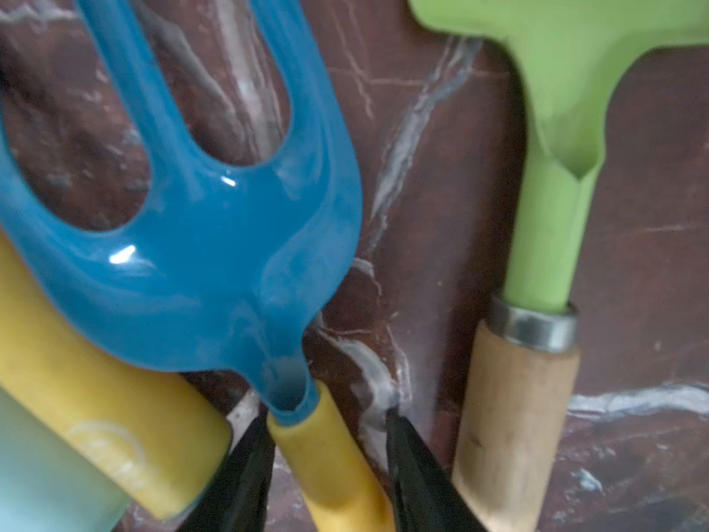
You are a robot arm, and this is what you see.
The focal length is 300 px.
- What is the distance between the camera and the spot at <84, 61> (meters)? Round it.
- 0.06 meters
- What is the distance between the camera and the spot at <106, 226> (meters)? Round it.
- 0.07 meters
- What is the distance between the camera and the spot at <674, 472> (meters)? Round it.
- 0.13 meters
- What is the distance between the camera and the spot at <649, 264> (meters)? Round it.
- 0.10 meters
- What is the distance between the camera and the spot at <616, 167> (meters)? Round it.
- 0.09 meters
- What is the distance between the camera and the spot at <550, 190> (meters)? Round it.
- 0.07 meters
